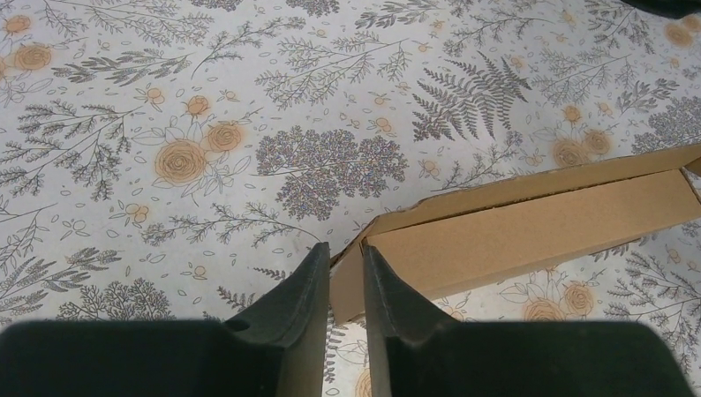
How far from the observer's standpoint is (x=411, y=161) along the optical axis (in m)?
0.35

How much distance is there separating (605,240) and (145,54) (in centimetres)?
38.3

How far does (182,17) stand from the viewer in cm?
36.7

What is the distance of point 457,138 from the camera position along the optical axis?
0.36 metres

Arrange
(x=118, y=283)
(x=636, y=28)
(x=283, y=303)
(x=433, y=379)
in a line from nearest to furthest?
1. (x=433, y=379)
2. (x=283, y=303)
3. (x=118, y=283)
4. (x=636, y=28)

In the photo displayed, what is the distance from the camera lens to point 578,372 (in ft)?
0.10

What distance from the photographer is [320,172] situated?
0.33 metres

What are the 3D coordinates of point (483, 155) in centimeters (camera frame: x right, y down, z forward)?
(12.7, -4.1, 36.1)

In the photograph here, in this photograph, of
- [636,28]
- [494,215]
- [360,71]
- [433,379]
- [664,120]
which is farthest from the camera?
[636,28]

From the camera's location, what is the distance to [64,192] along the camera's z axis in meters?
0.29

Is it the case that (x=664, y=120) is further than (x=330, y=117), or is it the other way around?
(x=664, y=120)

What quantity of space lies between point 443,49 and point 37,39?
380mm

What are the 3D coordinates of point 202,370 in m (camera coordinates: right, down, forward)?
(-0.013, 0.015, 0.033)

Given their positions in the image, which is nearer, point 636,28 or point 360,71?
point 360,71

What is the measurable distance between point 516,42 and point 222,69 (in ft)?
1.05

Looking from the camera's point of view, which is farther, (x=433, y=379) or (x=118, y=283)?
(x=118, y=283)

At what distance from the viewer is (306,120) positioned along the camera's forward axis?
345 millimetres

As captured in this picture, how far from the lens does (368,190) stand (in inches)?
12.90

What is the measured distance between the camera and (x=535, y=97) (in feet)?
1.32

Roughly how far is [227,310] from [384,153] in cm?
18.5

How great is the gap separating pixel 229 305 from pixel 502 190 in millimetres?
204

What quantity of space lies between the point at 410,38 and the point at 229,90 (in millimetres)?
197

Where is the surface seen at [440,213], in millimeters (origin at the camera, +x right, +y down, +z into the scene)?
(42, 7, 174)
